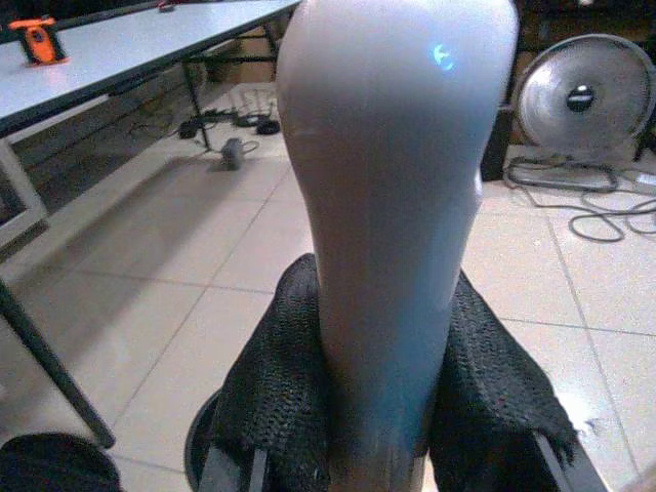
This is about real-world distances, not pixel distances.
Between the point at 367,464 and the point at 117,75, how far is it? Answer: 0.830 metres
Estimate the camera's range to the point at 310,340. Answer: 0.064 metres
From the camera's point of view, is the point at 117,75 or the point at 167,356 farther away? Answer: The point at 167,356
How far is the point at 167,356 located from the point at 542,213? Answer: 1.196 metres
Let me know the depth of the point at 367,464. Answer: 0.069 metres
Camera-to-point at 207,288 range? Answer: 1.183 metres
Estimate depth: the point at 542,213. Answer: 1.357 metres
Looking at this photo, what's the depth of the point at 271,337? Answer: 0.066 metres
